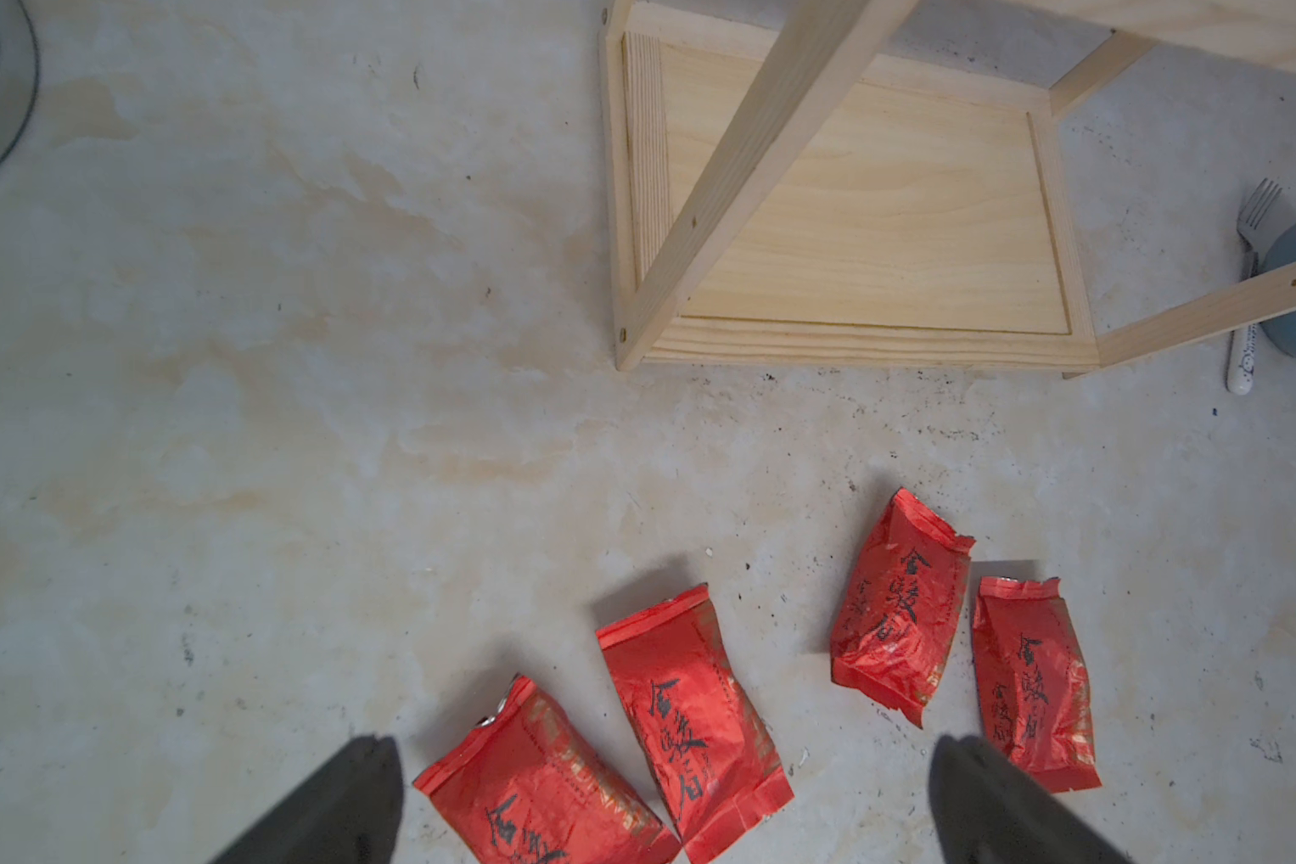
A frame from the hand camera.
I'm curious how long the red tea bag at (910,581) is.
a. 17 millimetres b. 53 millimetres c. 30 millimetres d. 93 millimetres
d.
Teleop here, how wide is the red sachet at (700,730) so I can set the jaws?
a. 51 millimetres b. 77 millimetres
a.
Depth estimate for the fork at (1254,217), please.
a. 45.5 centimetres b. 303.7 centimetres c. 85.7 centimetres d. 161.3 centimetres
a.
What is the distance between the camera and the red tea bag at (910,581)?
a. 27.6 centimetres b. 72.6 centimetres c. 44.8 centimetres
a.
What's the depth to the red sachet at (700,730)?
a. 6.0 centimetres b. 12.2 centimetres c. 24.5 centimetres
c.
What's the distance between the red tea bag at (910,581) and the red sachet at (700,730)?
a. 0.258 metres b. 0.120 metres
b.
